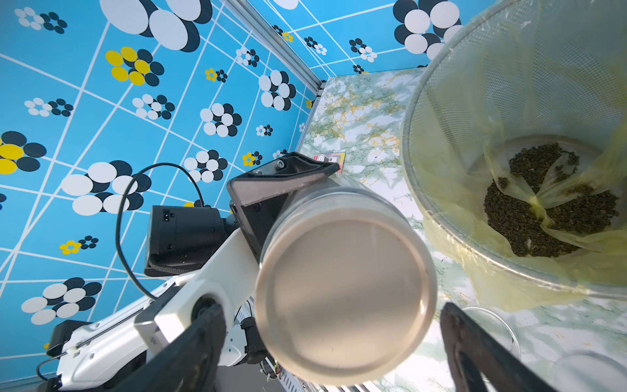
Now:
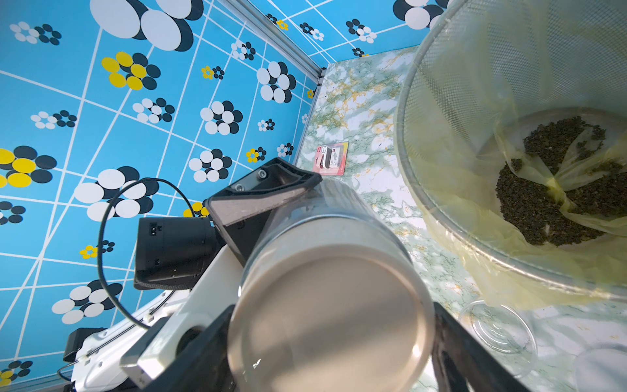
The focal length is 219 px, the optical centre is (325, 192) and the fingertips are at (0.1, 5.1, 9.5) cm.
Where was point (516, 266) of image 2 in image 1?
[510, 266]
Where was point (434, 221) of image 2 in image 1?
[436, 225]
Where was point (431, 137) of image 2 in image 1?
[431, 151]
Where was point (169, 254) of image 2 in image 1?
[181, 240]
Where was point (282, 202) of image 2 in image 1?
[302, 185]
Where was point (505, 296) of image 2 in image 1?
[496, 298]
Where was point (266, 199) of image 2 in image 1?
[287, 182]
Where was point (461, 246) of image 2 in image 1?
[461, 248]
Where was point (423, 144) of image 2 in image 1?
[424, 156]
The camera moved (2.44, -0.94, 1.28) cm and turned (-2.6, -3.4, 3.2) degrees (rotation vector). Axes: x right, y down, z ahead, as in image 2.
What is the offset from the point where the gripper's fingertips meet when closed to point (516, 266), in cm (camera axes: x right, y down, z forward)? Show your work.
Same point in image 1: (510, 266)
Lens distortion: small
With the camera's turn undone = (510, 266) rotated by (2.6, 3.4, -3.2) degrees = (535, 248)
Shift in x = 535 - 516 = 19 px
Pixels from centre = 535 - 325 = 210 px
Depth = (focal length * move right - pixels from centre * move ahead) / shift = (219 * 2.44 - 210 * 1.28) / 19 = (534.36 - 268.8) / 19 = 265.56 / 19 = 14.0 cm
Right of the camera ≈ 12.2 cm
Down from the camera ≈ 4.4 cm
From the fingertips = (right, down, depth) - fingertips = (12.2, 4.4, 14.0) - (0.1, 5.1, 9.5) = (12.1, -0.7, 4.5) cm
Between the fingers? no
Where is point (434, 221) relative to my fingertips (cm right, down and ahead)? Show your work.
Same point in image 1: (436, 225)
Lens distortion: small
With the camera's turn undone = (436, 225) rotated by (2.6, 3.4, -3.2) degrees = (454, 209)
Shift in x = 454 - 434 = 20 px
Pixels from centre = 454 - 325 = 129 px
Depth = (focal length * move right - pixels from centre * move ahead) / shift = (219 * 2.44 - 129 * 1.28) / 20 = (534.36 - 165.12) / 20 = 369.24 / 20 = 18.5 cm
Right of the camera = (x - centre x) * depth / focal length = (434 - 325) * 18.5 / 219 = 9.2 cm
Down from the camera = (y - centre y) * depth / focal length = (221 - 192) * 18.5 / 219 = 2.4 cm
From the fingertips = (right, down, depth) - fingertips = (9.2, 2.4, 18.5) - (0.1, 5.1, 9.5) = (9.1, -2.7, 9.0) cm
Between the fingers? no
